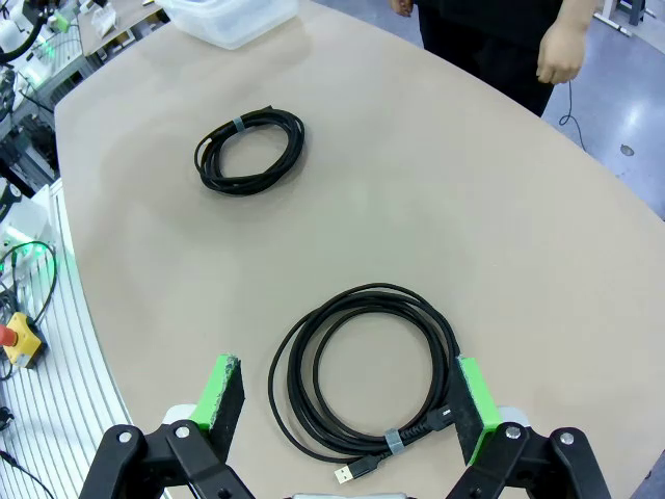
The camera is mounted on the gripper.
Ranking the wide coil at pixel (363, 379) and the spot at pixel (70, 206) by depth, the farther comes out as the spot at pixel (70, 206).
